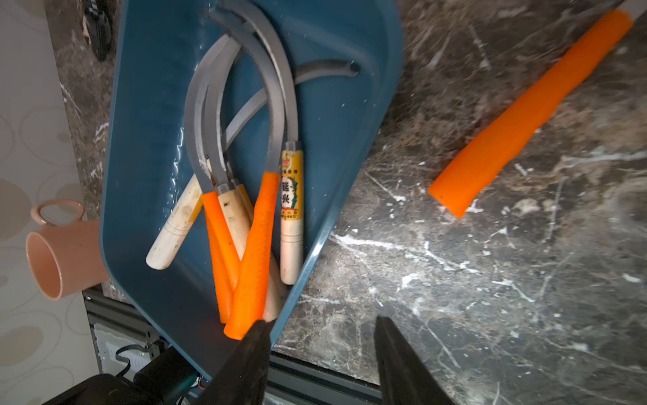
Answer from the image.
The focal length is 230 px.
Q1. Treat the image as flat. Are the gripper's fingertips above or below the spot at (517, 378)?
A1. above

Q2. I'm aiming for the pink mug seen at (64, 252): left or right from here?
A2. left

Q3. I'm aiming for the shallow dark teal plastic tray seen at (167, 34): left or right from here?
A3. left

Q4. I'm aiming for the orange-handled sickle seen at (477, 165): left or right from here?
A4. right

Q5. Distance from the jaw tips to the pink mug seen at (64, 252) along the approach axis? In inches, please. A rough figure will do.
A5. about 6 inches

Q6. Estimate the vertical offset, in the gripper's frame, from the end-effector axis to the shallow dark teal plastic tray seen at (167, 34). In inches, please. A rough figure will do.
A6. up by 5 inches

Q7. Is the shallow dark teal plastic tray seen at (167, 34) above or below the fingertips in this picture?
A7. above

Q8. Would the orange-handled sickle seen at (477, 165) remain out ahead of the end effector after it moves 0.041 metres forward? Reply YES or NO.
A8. YES

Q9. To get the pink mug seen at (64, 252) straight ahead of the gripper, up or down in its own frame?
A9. down

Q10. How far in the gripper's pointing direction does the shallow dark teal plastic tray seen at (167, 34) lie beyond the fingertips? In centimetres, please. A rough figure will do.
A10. about 20 centimetres

